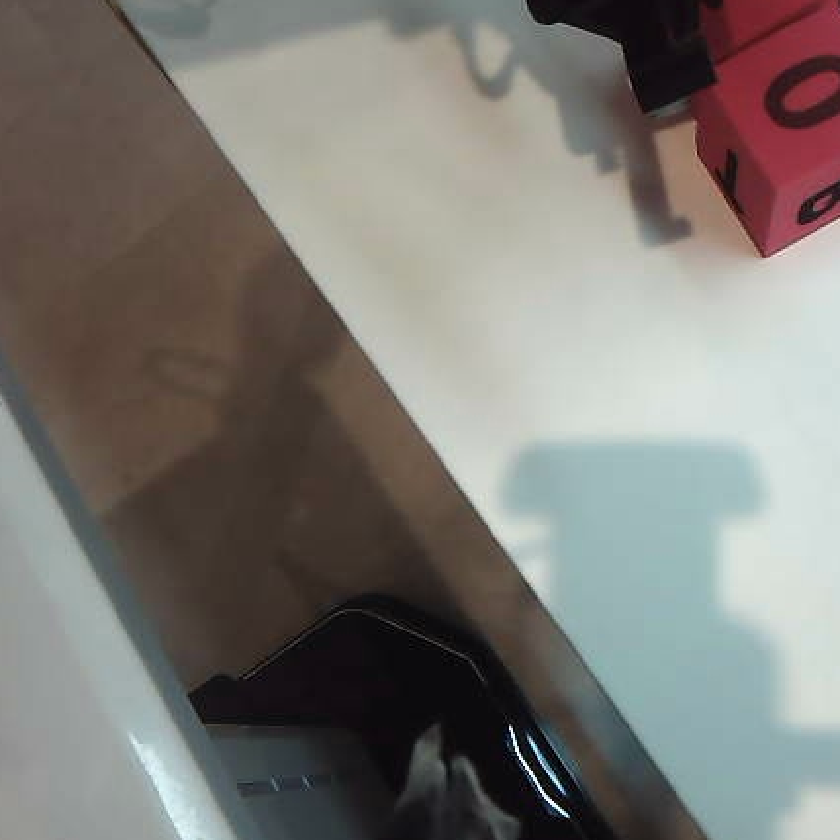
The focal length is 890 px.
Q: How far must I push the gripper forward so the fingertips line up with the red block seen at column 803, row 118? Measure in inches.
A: 9.4 in.
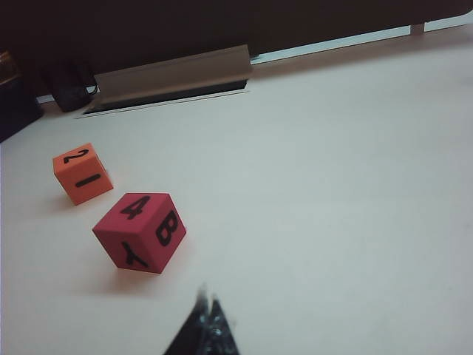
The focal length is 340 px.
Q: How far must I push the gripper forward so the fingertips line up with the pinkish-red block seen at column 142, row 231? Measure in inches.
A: 5.8 in.
